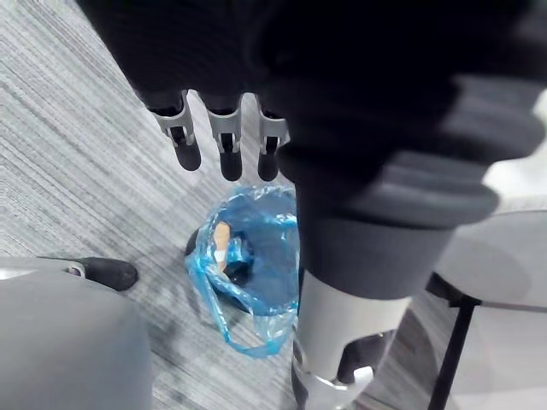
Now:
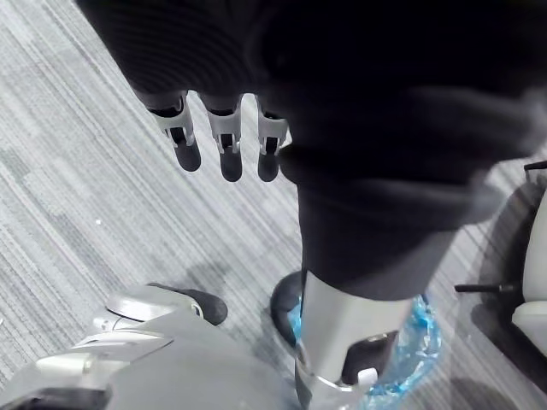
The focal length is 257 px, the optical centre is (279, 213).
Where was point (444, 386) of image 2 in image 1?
hidden
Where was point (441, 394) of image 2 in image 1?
hidden
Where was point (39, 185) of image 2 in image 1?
out of view
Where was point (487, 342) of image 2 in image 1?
hidden
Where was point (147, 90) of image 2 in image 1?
on the gripper
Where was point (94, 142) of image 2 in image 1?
out of view
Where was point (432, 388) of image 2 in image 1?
hidden
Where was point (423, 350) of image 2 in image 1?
hidden
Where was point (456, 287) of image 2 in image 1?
hidden
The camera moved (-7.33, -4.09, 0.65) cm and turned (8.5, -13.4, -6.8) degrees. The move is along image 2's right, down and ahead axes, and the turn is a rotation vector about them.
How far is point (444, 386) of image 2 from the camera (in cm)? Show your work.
Same point in image 1: hidden, so can't triangulate
Depth ≈ 66.2 cm
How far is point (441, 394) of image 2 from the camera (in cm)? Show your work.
Same point in image 1: hidden, so can't triangulate
Depth ≈ 65.4 cm
